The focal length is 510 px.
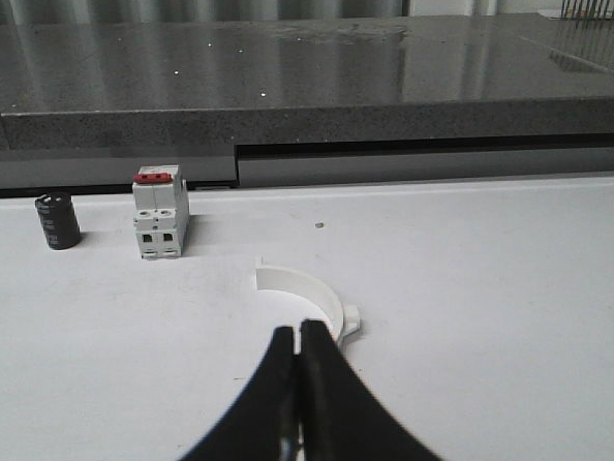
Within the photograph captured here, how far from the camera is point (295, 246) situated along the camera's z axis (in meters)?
0.480

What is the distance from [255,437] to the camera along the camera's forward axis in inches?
2.80

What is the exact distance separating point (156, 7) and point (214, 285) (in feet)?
2.611

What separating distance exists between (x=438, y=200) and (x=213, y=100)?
0.268 m

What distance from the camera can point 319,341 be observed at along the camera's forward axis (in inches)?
4.04

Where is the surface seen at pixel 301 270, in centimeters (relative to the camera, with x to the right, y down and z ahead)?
(-0.5, 3.5, 44.7)

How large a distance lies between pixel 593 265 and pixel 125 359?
39.3 centimetres

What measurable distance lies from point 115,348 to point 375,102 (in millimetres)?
349

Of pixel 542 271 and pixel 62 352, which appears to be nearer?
pixel 62 352

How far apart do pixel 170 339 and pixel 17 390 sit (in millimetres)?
100

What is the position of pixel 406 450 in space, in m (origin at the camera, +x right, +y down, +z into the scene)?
(0.013, 0.029, 0.068)

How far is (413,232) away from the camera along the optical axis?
1.644 feet

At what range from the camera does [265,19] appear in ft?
3.428

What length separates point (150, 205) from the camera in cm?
45.0

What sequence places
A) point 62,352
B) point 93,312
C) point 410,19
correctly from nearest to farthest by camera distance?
1. point 62,352
2. point 93,312
3. point 410,19

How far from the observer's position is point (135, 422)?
310 millimetres

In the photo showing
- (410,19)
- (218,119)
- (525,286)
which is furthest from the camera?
(410,19)

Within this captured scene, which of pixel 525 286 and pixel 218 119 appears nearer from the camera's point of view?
pixel 525 286

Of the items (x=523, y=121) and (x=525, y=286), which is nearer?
(x=525, y=286)

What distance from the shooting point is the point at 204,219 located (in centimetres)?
52.6

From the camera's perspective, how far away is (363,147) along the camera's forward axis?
1.917ft

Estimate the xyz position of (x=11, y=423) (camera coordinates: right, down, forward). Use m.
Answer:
(-0.179, 0.117, 0.309)

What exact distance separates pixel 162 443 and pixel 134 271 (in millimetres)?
186
